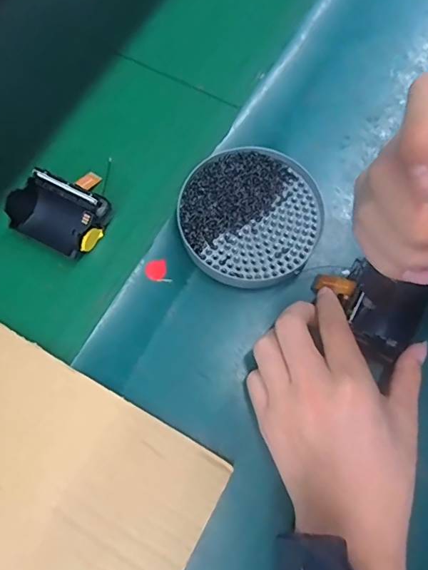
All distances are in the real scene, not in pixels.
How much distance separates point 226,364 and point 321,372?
0.279ft

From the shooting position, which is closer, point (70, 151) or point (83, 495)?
point (83, 495)

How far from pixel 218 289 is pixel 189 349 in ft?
0.174

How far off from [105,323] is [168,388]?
0.230 ft

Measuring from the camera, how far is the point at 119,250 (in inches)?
14.58

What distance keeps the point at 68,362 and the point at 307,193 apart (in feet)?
0.755

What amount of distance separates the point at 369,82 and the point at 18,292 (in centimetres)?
36.7

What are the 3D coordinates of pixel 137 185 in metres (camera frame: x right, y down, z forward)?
(-0.067, -0.087, 0.394)

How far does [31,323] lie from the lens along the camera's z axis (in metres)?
0.349

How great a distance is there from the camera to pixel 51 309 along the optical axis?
352 mm

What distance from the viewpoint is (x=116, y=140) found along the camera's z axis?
411mm

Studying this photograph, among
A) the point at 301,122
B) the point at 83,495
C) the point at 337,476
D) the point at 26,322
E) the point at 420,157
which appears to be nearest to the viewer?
the point at 420,157

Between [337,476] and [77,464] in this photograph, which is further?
[77,464]

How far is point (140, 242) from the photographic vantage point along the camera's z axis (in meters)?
0.372

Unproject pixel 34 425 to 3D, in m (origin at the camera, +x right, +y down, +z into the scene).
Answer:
(-0.129, 0.101, 0.323)

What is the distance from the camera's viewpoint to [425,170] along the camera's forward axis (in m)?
0.177

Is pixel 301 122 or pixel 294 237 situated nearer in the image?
pixel 294 237

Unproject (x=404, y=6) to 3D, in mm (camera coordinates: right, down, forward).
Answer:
(188, -276, 449)

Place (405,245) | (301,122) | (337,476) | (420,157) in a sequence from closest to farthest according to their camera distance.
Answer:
(420,157), (405,245), (337,476), (301,122)

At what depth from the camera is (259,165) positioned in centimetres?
36.9

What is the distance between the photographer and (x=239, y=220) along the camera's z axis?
35.9cm

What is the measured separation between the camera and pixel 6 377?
0.335 metres

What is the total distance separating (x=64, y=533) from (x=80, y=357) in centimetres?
11.7
